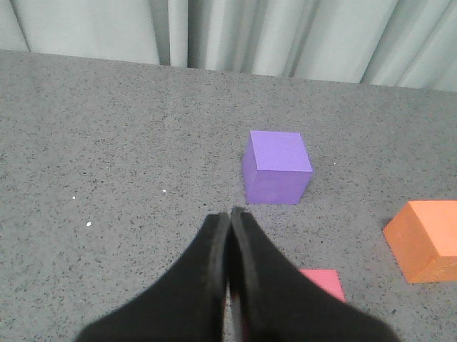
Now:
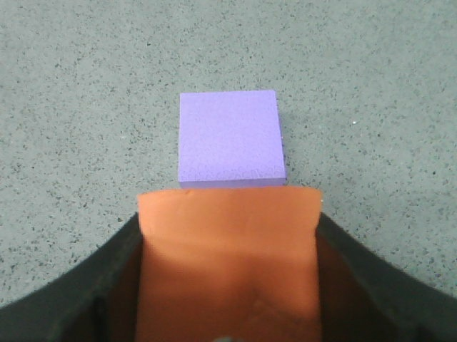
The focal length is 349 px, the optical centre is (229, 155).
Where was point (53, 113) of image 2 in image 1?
[152, 144]
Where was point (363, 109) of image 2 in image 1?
[338, 157]
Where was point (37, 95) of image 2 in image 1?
[140, 134]
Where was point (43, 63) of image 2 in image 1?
[141, 116]
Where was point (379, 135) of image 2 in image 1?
[349, 170]
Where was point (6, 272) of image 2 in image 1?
[137, 229]
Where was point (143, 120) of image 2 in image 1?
[210, 152]
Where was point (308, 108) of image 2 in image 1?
[308, 154]
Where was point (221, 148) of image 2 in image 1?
[277, 157]
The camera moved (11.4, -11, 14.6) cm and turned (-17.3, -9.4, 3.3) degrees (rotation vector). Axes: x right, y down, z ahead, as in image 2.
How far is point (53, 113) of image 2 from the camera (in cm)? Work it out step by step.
Match in image 1: (152, 144)
Lens distortion: small
Without the rotation = (152, 144) rotated by (17.3, 9.4, -3.3) degrees = (205, 39)
Shift in x = 205 − 53 = 152 px
Pixels from centre = 205 − 229 = -24 px
Depth = (focal length × move right − pixels from centre × move ahead) ÷ shift = (349 × 11.4 − (-24) × 14.6) ÷ 152 = (3978.6 − (-350.4)) ÷ 152 = 4329 ÷ 152 = 28.5 cm
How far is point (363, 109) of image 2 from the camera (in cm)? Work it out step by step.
Match in image 1: (338, 157)
Lens distortion: small
Without the rotation = (338, 157) rotated by (17.3, 9.4, -3.3) degrees = (409, 35)
Shift in y = 35 − 109 = -74 px
Pixels from centre = 35 − 155 = -120 px
Depth = (focal length × move down − pixels from centre × move ahead) ÷ shift = (349 × (-11) − (-120) × 14.6) ÷ (-74) = (-3839 − (-1752)) ÷ (-74) = -2087 ÷ (-74) = 28.2 cm
